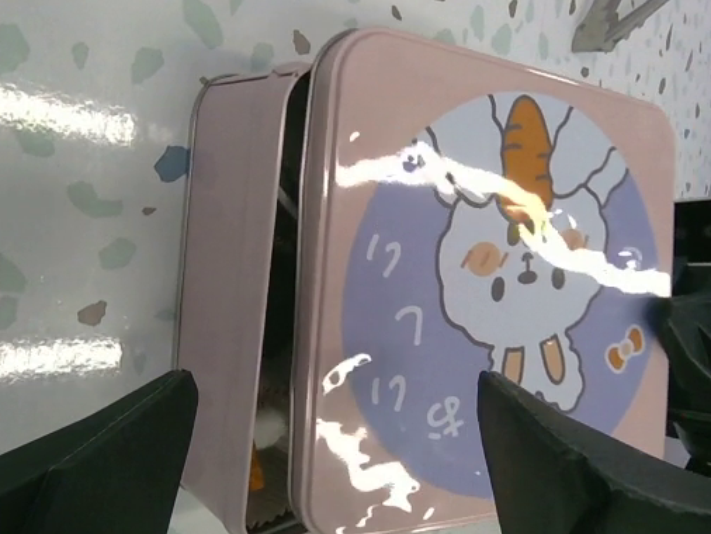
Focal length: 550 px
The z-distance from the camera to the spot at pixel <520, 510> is 10.8 cm.
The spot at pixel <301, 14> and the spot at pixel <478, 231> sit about 12.5 cm from each other.
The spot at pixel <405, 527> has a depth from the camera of 20.4 cm.
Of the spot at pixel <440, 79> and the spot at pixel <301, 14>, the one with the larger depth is the spot at pixel <301, 14>.
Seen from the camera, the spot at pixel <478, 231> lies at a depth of 20.7 cm.
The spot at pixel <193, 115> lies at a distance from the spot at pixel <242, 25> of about 4.4 cm.
